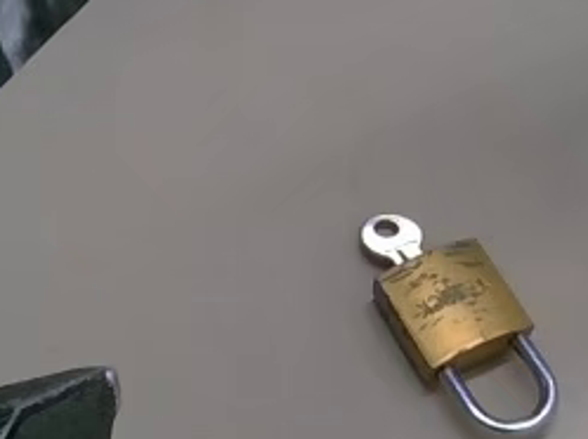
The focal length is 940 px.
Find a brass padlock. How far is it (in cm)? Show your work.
Position in the image: (445, 303)
Edges: (409, 355), (509, 291)
Span in pixels = sqrt((509 - 409)**2 + (355 - 291)**2) = 119 px
Real span ~ 2.3 cm
Distance from the camera = focal length * real span / span in pixels = 940 * 2.3 / 119 = 18.2 cm
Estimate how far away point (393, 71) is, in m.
0.215
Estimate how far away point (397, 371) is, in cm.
17.7
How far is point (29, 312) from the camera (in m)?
0.177
